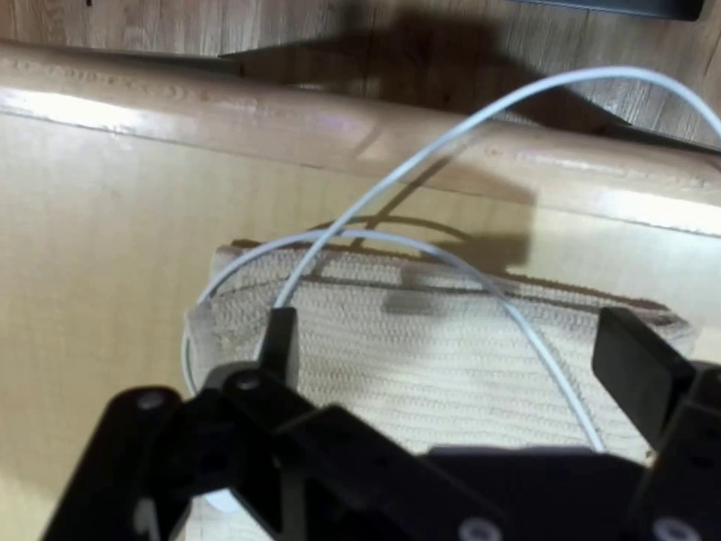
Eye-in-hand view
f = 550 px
Tell me how far into the scene the cloth at column 402, row 376 sits, measured from the camera. -> 22.1cm.
Quick check: how far is the cloth at column 402, row 376 from point column 98, row 85? -> 16.1cm.
Is point column 285, row 294 nearer than 40cm to the camera or not? True or false? -> True.
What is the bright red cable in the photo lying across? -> The cable isn't red; it's white or pale grey, and it passes over a pale cloth.
Out of point column 538, row 452 and point column 505, row 122, which one is the farther away? -> Point column 505, row 122.
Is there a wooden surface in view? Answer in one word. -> Yes
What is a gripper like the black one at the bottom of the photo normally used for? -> It is used for grasping and holding objects.
